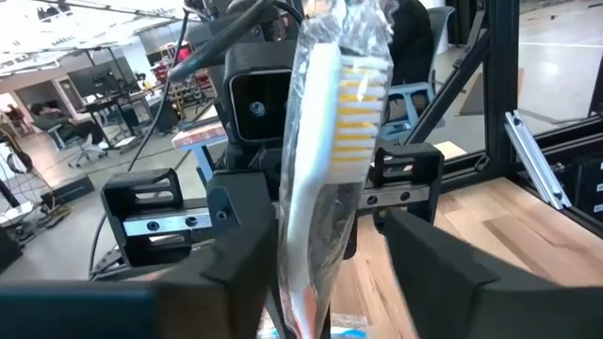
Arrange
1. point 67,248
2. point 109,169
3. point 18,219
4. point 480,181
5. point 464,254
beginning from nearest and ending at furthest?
point 464,254
point 480,181
point 67,248
point 18,219
point 109,169

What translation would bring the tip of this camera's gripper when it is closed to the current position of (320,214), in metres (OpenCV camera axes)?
(-0.006, -0.008, -0.028)

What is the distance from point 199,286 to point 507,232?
1.490 ft

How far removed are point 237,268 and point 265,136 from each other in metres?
0.121

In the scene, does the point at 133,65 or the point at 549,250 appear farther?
the point at 133,65

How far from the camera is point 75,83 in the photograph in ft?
14.285

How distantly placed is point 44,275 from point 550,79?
4843mm

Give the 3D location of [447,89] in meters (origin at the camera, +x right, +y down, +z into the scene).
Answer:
(0.211, -0.121, 0.447)

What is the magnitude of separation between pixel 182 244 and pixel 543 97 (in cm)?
347.0

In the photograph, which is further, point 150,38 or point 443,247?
point 150,38

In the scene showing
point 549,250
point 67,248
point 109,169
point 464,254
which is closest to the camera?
point 464,254

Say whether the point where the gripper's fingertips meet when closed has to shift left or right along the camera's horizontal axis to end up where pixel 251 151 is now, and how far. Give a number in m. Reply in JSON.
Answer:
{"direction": "left", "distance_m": 0.040}

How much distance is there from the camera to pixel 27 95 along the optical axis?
411.6 centimetres

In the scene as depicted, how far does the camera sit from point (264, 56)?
0.160 m

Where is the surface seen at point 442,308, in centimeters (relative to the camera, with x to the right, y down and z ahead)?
(3.2, 3.2, 7.0)

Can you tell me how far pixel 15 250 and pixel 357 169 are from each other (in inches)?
150.78

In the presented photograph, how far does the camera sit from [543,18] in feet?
15.858

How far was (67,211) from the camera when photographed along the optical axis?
3517 millimetres

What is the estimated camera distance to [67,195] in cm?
358.4

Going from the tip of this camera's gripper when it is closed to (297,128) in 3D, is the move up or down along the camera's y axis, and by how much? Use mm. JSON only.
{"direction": "up", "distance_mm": 31}

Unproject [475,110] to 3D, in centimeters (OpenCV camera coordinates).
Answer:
(169.8, -60.7, 299.6)

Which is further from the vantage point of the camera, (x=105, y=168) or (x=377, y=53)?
(x=105, y=168)

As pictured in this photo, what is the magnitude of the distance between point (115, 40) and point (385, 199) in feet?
18.244

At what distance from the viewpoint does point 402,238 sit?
8.9cm

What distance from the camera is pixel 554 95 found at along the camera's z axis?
8.864 feet

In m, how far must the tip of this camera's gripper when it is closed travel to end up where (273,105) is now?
0.083

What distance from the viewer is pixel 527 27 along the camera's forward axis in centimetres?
473.1
